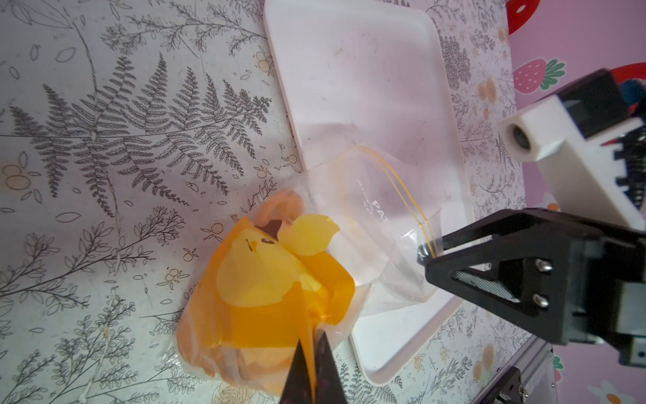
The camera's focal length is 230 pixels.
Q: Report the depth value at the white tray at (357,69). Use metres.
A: 0.253 metres
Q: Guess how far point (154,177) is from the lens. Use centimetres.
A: 15.6 centimetres
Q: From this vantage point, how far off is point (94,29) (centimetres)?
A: 14.4 centimetres
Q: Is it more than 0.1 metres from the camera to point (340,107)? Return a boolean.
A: true
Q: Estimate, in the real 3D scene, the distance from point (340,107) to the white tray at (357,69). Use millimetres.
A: 53 millimetres
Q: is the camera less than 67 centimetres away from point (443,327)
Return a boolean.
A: true
